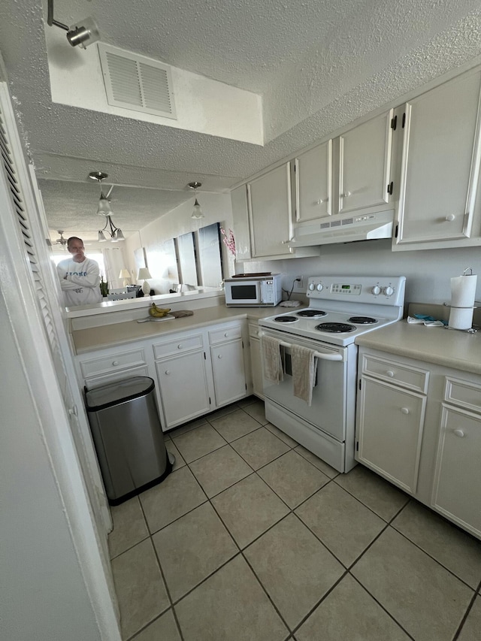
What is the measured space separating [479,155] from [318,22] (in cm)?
98

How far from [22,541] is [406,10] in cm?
207

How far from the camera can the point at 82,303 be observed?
2.89 metres

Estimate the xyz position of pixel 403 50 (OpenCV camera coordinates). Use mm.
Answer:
(700, -1161, 1136)

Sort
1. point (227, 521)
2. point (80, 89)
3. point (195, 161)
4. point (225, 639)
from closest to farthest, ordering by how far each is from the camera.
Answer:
point (225, 639)
point (80, 89)
point (227, 521)
point (195, 161)

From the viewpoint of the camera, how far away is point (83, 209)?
4535 millimetres

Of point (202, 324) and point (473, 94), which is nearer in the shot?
point (473, 94)

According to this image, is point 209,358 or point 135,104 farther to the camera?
point 209,358

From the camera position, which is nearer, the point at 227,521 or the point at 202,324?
the point at 227,521

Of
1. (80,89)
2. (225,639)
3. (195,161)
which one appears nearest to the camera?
(225,639)

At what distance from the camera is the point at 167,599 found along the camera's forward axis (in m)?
1.12

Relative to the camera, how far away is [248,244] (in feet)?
8.52

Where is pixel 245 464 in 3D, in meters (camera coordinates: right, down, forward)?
(0.03, 0.99, 1.81)

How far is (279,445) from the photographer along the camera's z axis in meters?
1.97

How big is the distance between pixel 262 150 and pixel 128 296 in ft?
11.7

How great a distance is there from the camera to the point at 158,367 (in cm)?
196

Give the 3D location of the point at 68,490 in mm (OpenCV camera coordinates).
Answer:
(-370, 365, 566)

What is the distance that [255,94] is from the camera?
68.3 inches

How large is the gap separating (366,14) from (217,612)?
263cm

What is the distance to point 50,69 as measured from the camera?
1151 mm

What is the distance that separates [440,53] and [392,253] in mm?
988

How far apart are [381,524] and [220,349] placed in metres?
1.50

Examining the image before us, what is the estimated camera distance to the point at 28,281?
603 millimetres
